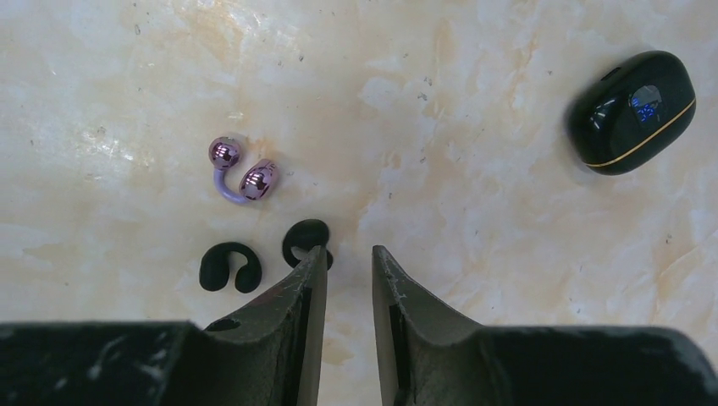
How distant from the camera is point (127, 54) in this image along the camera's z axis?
137mm

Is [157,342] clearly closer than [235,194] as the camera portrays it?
Yes

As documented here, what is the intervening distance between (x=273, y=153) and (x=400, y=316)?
10.1 cm

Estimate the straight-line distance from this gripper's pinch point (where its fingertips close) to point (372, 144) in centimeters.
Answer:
5.1

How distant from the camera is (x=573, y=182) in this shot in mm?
188

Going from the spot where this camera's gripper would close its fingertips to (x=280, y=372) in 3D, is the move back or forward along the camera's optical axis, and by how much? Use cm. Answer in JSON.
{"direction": "back", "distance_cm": 8.7}

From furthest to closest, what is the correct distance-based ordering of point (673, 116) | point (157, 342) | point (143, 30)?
1. point (673, 116)
2. point (143, 30)
3. point (157, 342)

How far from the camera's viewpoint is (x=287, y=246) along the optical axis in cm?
17.0

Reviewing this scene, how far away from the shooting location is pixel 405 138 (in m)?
0.165

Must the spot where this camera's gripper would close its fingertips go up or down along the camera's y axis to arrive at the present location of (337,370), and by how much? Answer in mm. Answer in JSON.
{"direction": "down", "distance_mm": 70}

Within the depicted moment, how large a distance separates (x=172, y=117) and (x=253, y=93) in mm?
34

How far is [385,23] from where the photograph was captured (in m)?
0.149

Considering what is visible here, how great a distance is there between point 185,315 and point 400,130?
0.134 meters

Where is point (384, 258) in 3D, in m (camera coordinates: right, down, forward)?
(0.009, 0.018, 0.128)

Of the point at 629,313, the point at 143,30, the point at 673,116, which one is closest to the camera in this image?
the point at 143,30

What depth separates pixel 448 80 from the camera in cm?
16.0

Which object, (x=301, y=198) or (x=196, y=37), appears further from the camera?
(x=301, y=198)

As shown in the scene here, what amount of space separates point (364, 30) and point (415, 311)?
0.115 metres

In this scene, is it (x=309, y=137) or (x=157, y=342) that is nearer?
(x=157, y=342)

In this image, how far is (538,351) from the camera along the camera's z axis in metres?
0.033

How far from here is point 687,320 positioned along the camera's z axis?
23.5cm

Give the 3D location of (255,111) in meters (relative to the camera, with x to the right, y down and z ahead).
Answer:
(-0.043, -0.039, 0.151)

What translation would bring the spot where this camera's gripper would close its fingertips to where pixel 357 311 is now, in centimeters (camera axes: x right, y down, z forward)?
(0.3, 3.5, 4.1)

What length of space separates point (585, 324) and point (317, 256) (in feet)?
0.610

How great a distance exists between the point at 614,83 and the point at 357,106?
0.112m

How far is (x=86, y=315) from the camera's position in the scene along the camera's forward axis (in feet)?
0.546

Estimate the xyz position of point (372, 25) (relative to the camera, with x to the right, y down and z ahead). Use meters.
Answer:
(0.006, -0.073, 0.148)
